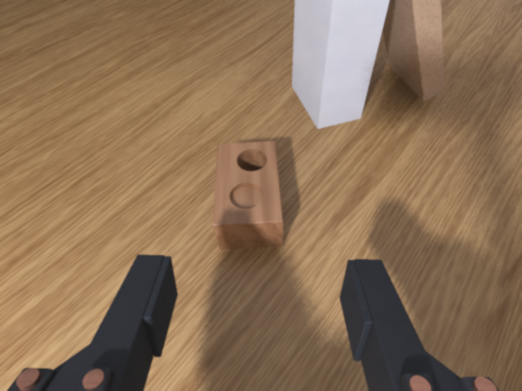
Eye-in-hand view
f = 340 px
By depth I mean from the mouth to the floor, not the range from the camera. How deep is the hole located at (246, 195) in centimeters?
approximately 0.4cm
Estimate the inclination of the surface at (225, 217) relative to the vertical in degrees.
approximately 90°
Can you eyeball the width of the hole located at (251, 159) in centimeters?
approximately 1.9cm
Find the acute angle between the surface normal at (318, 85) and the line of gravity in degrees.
approximately 89°
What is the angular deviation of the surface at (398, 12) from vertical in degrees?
approximately 25°
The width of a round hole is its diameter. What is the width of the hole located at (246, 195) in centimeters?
approximately 1.9cm
